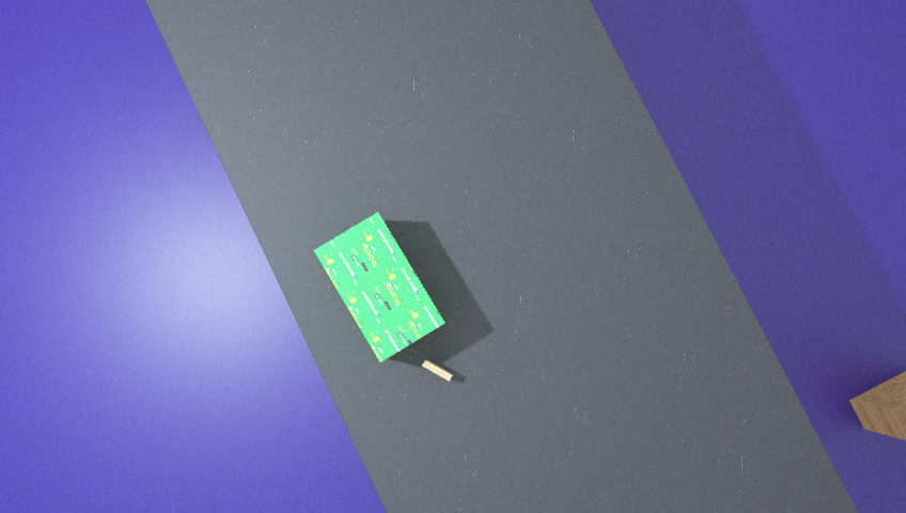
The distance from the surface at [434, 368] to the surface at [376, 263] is 8 in.
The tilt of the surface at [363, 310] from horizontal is 0 deg.
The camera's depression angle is 85 deg.
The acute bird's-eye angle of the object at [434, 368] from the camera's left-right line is 29 deg.
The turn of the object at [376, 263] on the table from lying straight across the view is 59 deg.
